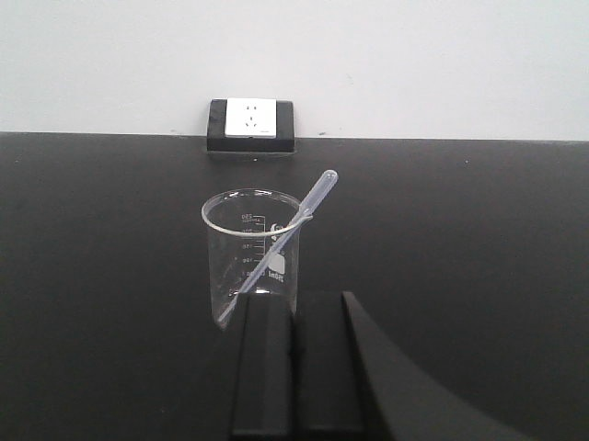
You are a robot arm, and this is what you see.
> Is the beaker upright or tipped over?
The beaker is standing upright.
> Please compute the straight-line distance between the black countertop seen at column 111, row 277 and the surface at column 216, row 294. (Unit: centimetres) No need to be exact.
Roughly 14 cm in a straight line.
> How much larger is the depth of the surface at column 326, row 89 than that of the black countertop seen at column 111, row 277? (Unit: centimetres) No need to be exact.
40 cm farther.
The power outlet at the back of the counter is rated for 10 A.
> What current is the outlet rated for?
10 A
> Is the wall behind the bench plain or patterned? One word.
Plain
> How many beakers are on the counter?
There is one beaker.
> Work out how far the surface at column 348, row 109 is from the camera's viewpoint. (Unit: centimetres) No need to be exact.
It's roughly 85 cm from the lens.
